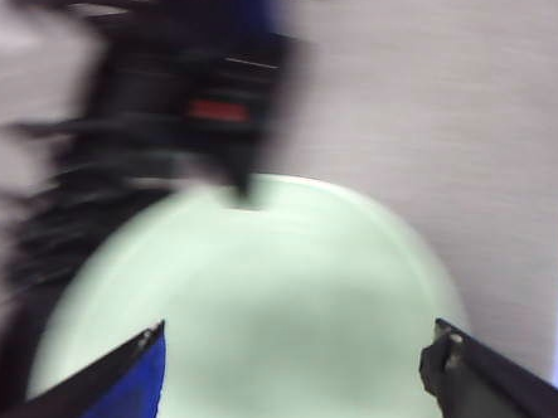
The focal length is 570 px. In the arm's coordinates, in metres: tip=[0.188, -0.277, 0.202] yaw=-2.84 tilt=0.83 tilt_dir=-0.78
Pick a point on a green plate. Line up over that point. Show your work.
Green plate: at (265, 350)
Spot straight below the gripper: (475, 390)
Offset right in the picture ≈ -0.110 m
Offset up in the picture ≈ 0.025 m
Picture right, in the arm's axes = (cos(yaw), sin(yaw)) = (cos(-2.84), sin(-2.84)) = (-0.955, -0.297)
Picture up, in the arm's axes = (-sin(yaw), cos(yaw)) = (0.297, -0.955)
Move = offset right * picture right + offset up * picture up = -0.110 * (-0.955, -0.297) + 0.025 * (0.297, -0.955) = (0.112, 0.009) m
New position = tip + move = (0.188, -0.277) + (0.112, 0.009) = (0.300, -0.268) m
Distance to move = sqrt(0.112^2 + 0.009^2) = 0.112 m
Lined up to begin with (within 0.02 m)? 0.112 >= 0.02, so no
